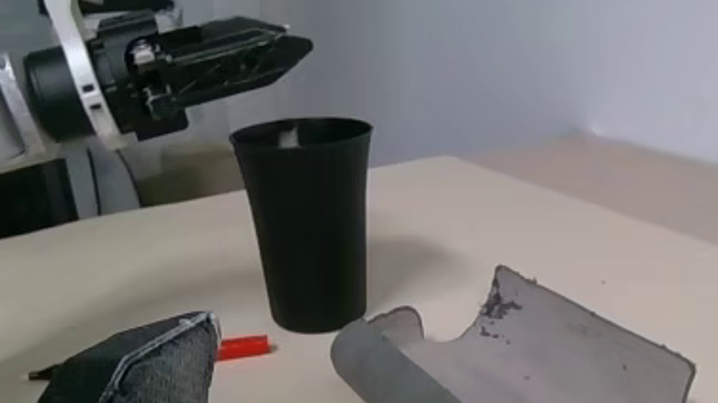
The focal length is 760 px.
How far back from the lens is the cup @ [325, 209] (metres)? 0.417 metres
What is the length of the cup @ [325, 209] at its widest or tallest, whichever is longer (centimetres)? 12.8 centimetres
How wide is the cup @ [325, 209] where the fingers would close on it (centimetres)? 6.5 centimetres
